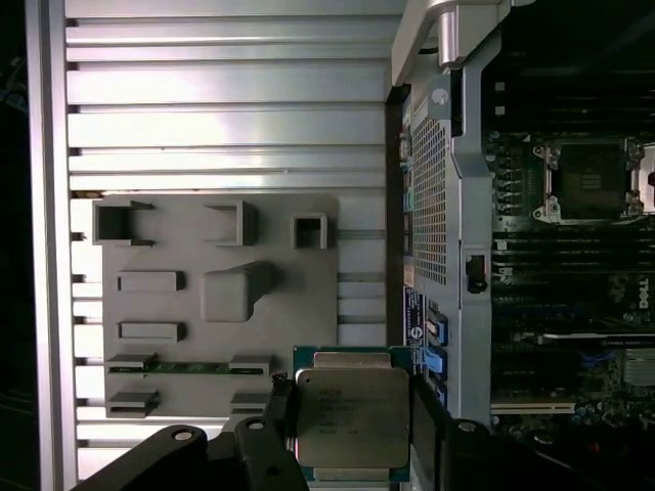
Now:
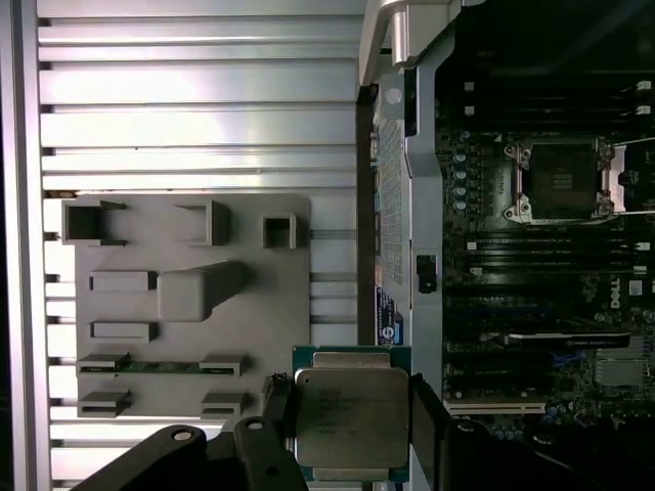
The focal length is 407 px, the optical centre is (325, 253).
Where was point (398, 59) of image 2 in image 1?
[446, 60]
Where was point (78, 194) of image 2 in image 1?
[104, 195]
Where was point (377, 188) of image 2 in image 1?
[407, 188]
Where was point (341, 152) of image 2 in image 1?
[369, 152]
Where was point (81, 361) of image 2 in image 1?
[109, 361]
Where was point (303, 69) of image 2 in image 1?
[331, 69]
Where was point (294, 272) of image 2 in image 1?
[322, 272]
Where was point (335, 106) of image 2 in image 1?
[361, 106]
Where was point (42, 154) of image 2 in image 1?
[69, 155]
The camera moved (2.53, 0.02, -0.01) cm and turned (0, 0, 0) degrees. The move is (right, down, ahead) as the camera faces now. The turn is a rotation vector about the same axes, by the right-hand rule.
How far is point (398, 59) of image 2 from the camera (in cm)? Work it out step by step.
Same point in image 1: (446, 60)
Lens distortion: small
Corrected for the turn = (446, 60) rotated by (0, 0, 0) degrees = (446, 60)
Shift in x = 446 - 398 = 48 px
Pixels from centre = 446 - 325 = 121 px
Depth = (focal length * move right - pixels from centre * move ahead) / shift = (407 * 2.53 - 121 * (-0.01)) / 48 = (1029.71 - (-1.21)) / 48 = 1030.92 / 48 = 21.5 cm
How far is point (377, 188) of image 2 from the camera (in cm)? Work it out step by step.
Same point in image 1: (407, 188)
Lens distortion: small
Corrected for the turn = (407, 188) rotated by (0, 0, 0) degrees = (407, 188)
Shift in x = 407 - 377 = 30 px
Pixels from centre = 407 - 325 = 82 px
Depth = (focal length * move right - pixels from centre * move ahead) / shift = (407 * 2.53 - 82 * (-0.01)) / 30 = (1029.71 - (-0.82)) / 30 = 1030.53 / 30 = 34.4 cm
